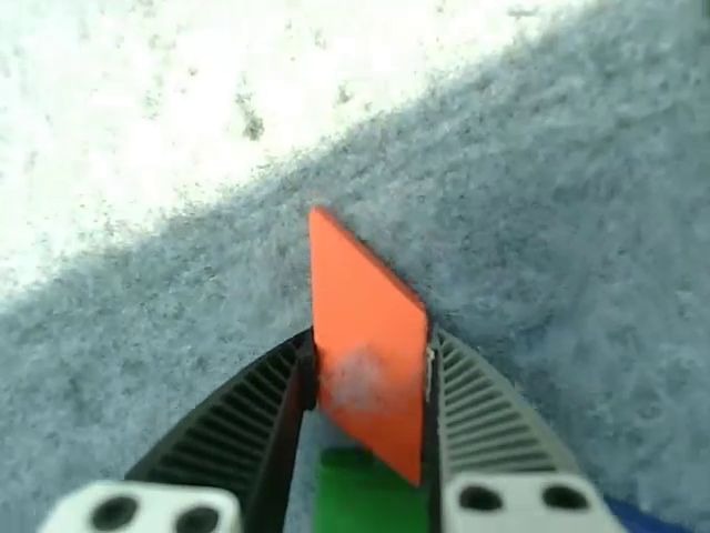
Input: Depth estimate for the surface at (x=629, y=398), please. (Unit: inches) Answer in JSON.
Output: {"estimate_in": 5.1}
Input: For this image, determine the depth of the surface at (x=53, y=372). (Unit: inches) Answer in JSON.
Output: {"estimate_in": 5.3}
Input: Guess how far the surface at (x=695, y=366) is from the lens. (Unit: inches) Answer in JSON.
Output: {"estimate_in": 5.0}
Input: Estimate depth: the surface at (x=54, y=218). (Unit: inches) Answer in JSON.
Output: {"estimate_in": 4.6}
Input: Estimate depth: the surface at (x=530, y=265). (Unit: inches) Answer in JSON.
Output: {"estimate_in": 4.6}
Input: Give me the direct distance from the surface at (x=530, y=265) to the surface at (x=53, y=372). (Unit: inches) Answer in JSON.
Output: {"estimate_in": 4.9}
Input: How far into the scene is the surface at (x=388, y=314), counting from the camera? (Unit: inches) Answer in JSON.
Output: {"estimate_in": 4.4}
